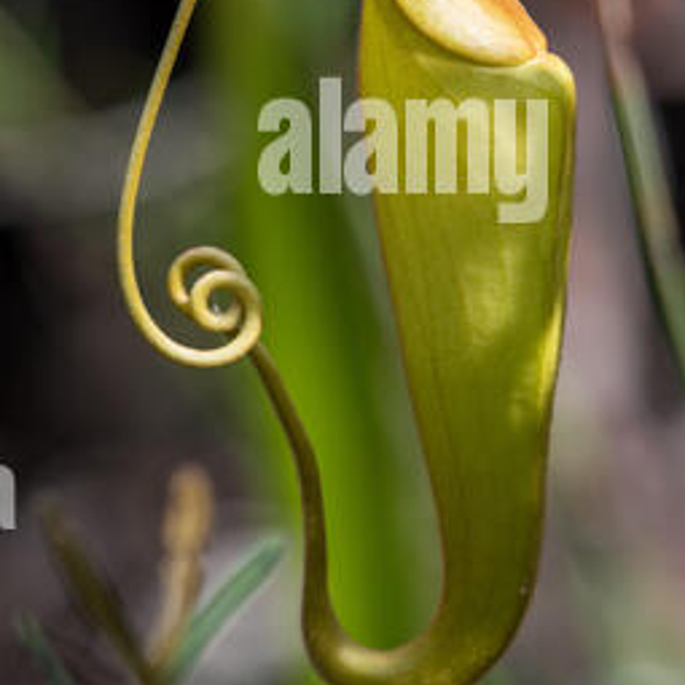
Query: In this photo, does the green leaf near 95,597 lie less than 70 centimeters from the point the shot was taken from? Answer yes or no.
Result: Yes
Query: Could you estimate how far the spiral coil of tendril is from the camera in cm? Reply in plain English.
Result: About 38.2 centimeters from the camera.
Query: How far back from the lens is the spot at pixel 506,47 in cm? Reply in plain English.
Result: Roughly 38.0 centimeters.
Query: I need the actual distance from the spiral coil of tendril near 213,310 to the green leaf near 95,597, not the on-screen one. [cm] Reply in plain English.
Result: Straight line: 6.8 centimeters.
